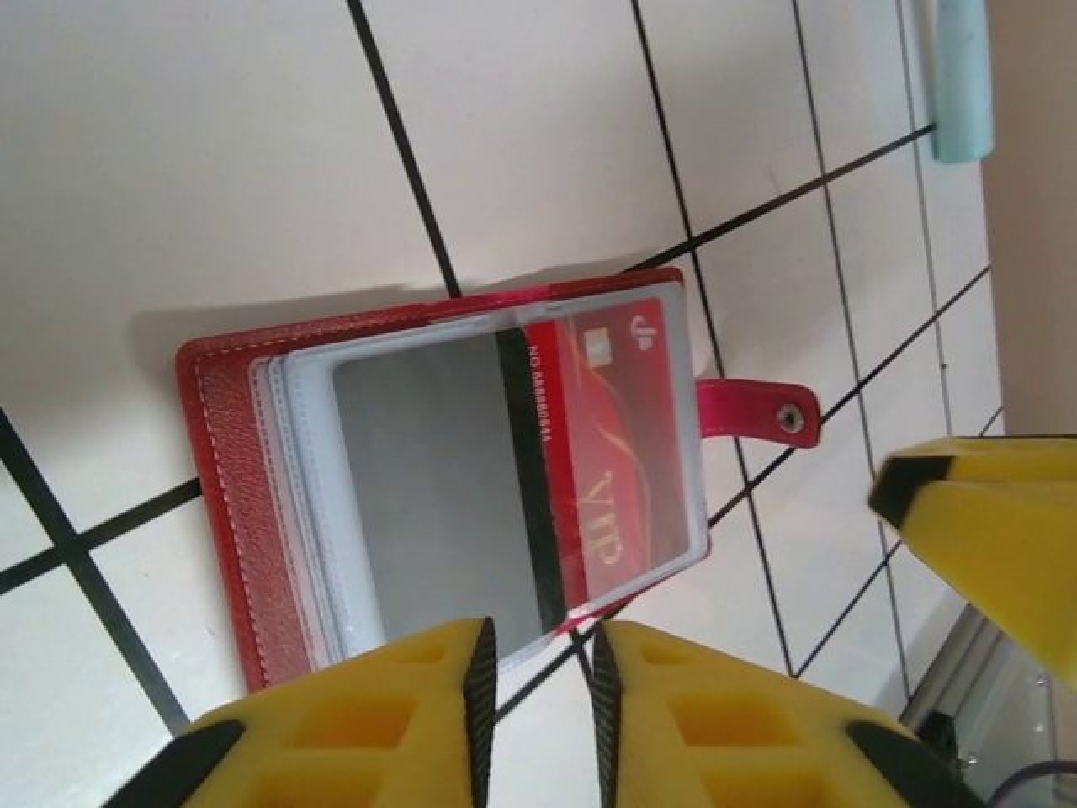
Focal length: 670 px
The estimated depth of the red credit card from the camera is 0.195 metres.
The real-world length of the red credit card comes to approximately 0.084 metres.
